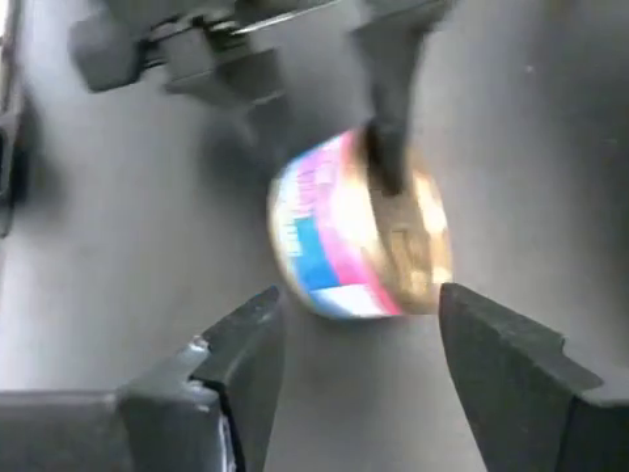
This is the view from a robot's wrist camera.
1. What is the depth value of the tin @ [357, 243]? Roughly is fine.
154 mm
